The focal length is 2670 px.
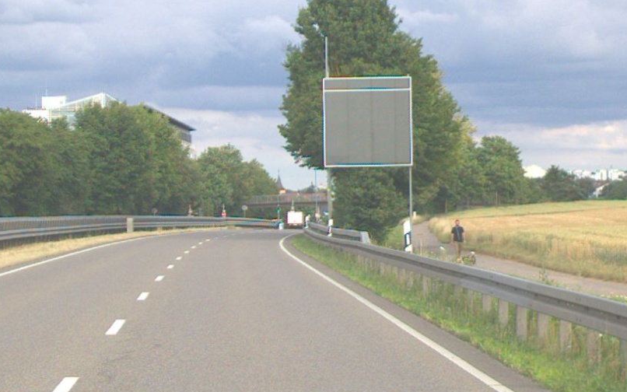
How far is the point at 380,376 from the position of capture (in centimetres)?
2407

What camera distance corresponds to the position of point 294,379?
2344 centimetres

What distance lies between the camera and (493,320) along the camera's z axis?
33.7 m

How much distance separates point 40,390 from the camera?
71.9ft

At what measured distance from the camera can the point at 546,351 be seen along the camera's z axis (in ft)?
91.2

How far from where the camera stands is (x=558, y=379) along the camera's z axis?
23.6 meters

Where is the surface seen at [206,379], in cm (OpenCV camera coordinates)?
(-94, 160, 2340)

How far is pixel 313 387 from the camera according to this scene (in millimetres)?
22368

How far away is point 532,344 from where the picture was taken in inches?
1153

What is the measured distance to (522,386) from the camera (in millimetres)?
22797
